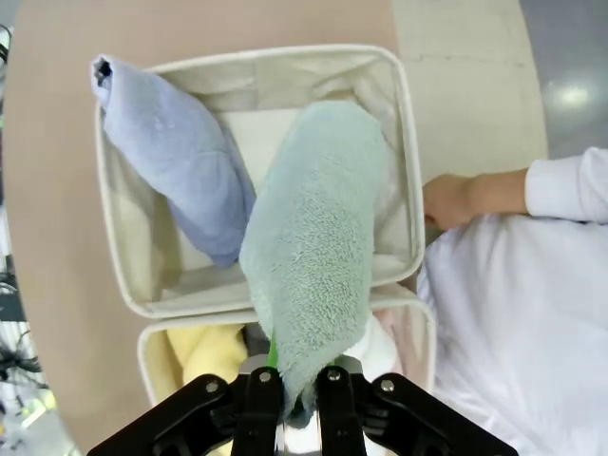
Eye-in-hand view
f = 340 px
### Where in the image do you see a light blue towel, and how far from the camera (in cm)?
(x=176, y=157), 27cm

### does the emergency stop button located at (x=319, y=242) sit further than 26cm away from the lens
I can't find the emergency stop button in this picture.

